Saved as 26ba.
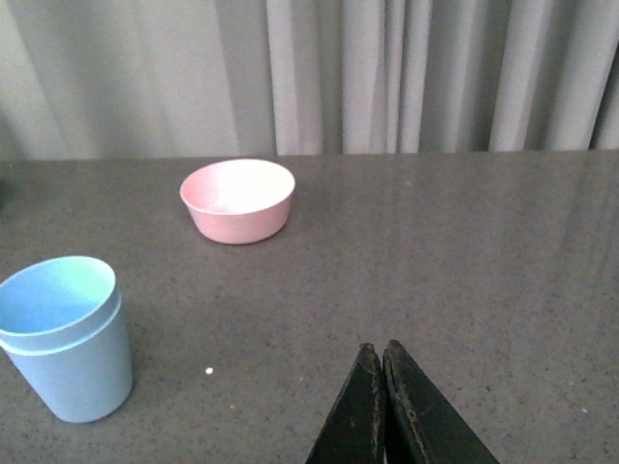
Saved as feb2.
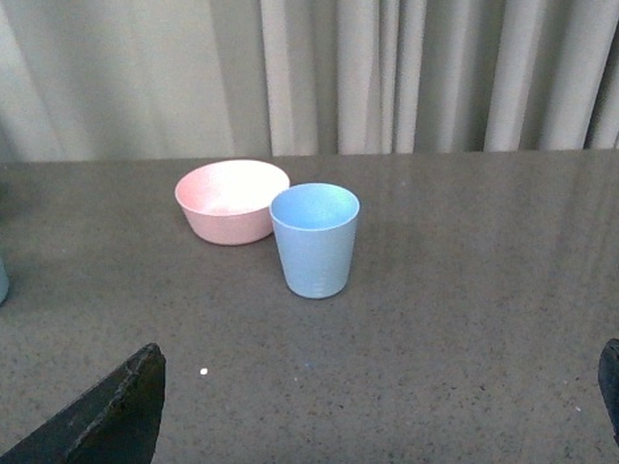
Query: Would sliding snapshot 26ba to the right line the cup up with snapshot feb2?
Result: yes
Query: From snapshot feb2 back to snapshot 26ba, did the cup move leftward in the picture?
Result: yes
